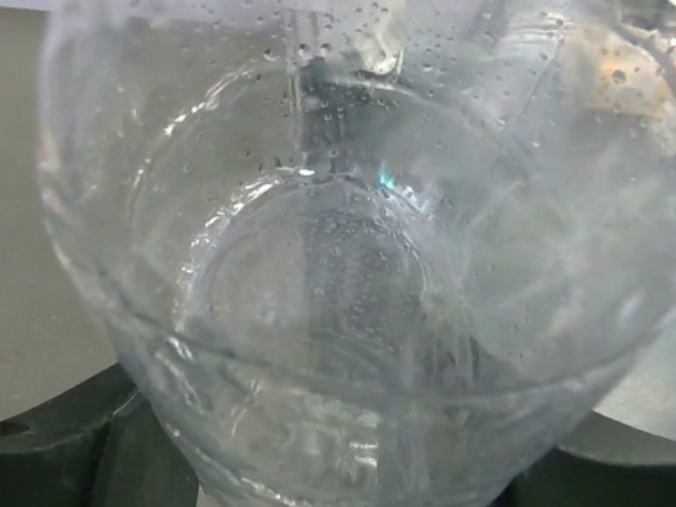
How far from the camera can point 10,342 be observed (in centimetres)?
44.6

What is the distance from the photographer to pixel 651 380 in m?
0.542

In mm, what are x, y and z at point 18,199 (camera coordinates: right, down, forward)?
(-306, -52, 529)

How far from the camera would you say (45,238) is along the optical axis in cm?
51.0

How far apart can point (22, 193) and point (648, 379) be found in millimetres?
620

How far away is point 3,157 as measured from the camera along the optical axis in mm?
556

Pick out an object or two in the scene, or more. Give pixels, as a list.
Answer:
- bottle [348, 263]

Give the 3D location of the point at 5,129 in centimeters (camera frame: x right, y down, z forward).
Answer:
(-34.9, -13.0, 57.7)

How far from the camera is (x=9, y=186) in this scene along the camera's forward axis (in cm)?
53.6

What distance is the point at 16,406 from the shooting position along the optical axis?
41.7 centimetres

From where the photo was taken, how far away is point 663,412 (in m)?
0.524

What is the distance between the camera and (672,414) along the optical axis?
52.6 centimetres
